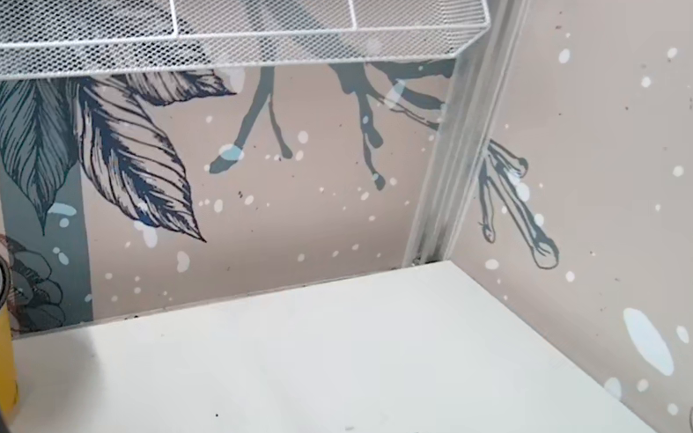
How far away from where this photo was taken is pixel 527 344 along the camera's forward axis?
2.282 feet

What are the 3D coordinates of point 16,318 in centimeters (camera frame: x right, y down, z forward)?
(-36.7, 10.2, 59.2)

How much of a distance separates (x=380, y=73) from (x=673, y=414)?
0.425 meters

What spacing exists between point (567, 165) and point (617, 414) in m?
0.239

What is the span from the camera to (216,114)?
634 mm

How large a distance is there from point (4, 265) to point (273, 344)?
0.281 m

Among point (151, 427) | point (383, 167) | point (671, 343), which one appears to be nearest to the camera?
point (151, 427)

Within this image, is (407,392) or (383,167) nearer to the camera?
(407,392)

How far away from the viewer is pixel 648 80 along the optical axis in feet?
2.136

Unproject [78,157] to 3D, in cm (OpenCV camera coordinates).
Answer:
(-27.0, -5.9, 56.6)

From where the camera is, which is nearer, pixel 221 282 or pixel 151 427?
pixel 151 427

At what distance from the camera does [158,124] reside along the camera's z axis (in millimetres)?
603

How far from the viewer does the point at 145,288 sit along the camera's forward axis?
0.670 m

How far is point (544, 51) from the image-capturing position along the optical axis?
73.1cm

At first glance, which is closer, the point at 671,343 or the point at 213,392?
the point at 213,392

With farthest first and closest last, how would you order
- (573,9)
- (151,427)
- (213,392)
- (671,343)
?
(573,9) > (671,343) > (213,392) > (151,427)

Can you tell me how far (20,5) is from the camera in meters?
0.442

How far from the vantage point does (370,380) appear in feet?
1.953

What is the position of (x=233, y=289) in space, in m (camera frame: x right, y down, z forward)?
(-0.144, 0.085, 0.741)

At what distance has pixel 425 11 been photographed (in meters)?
0.617

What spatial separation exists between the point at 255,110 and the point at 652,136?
0.366 meters

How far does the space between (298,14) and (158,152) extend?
187 millimetres

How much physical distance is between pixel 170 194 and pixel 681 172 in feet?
1.549
